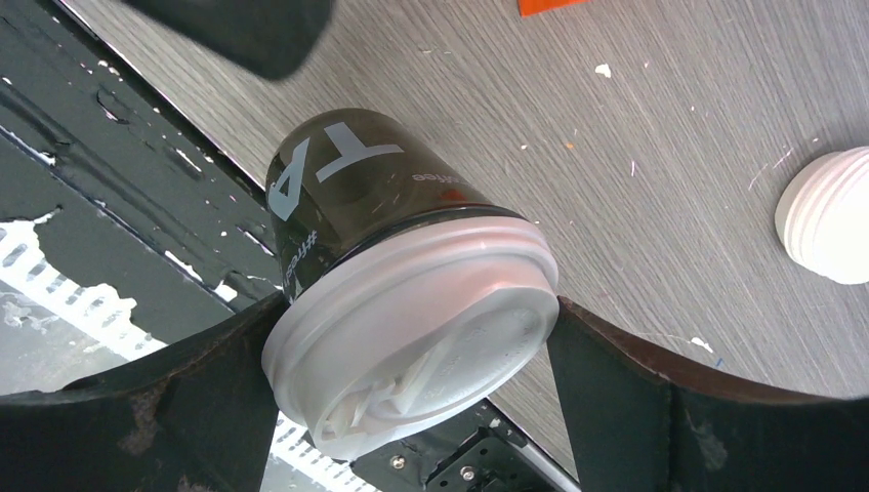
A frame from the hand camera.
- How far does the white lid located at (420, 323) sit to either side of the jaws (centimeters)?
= 0.1 to the right
